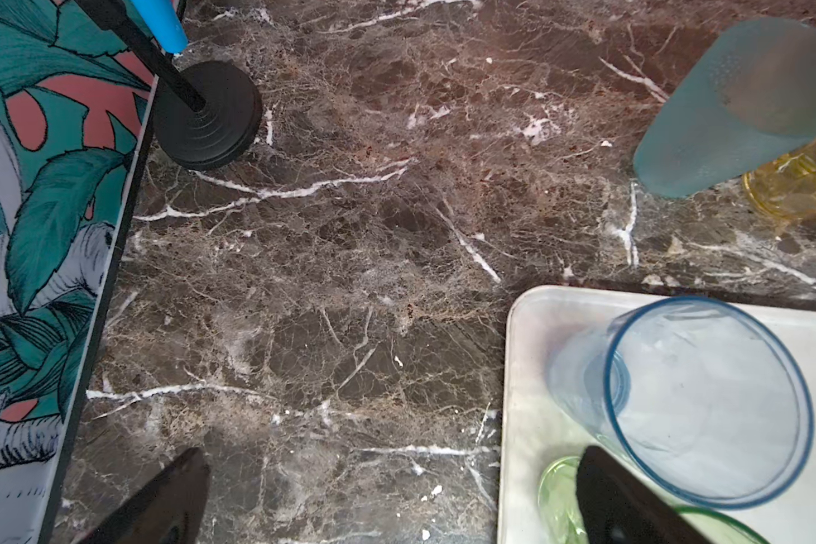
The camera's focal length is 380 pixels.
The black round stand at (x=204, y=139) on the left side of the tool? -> yep
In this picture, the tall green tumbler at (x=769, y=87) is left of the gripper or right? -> right
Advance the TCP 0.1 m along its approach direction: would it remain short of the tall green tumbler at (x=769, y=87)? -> yep
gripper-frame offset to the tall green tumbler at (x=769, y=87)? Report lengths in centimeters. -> right by 22.5 cm / up by 7.0 cm / forward by 17.7 cm
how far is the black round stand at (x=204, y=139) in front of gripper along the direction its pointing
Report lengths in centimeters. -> 31.9 cm
